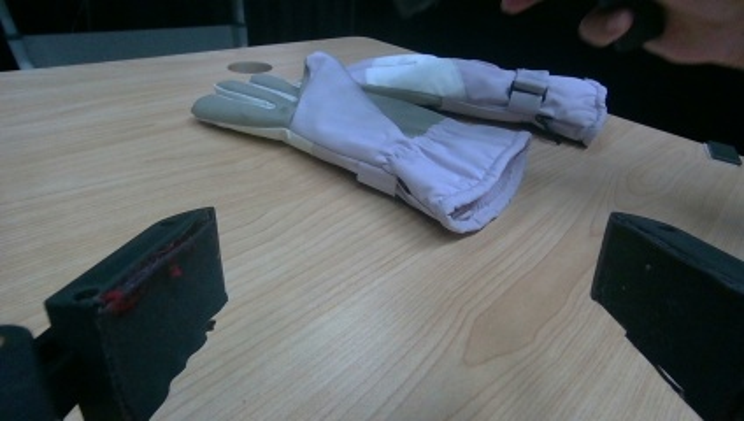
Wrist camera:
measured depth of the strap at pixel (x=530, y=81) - 13.0 in.
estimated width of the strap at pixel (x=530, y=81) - 1.2 in.
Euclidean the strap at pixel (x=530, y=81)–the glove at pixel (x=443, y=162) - 6.5 in.
